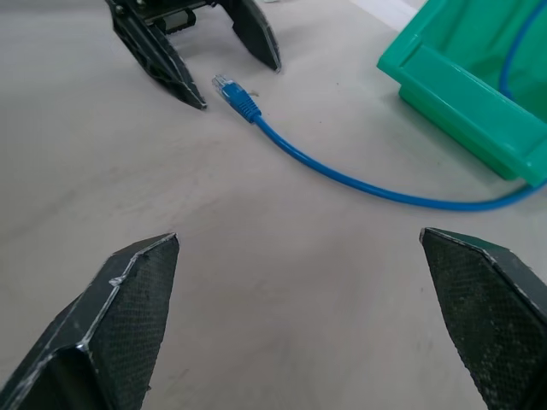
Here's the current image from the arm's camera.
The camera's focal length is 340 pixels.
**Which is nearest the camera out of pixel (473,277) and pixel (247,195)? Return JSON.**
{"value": "pixel (473,277)"}

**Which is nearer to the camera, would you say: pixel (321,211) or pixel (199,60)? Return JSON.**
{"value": "pixel (321,211)"}

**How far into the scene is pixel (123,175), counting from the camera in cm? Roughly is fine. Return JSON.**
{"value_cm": 17}

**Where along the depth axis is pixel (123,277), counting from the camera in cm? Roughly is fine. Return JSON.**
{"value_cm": 7}

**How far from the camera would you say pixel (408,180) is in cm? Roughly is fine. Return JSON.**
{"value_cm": 19}

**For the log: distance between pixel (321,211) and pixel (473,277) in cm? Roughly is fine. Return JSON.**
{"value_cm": 10}

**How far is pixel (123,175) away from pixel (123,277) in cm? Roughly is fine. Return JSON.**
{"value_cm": 12}

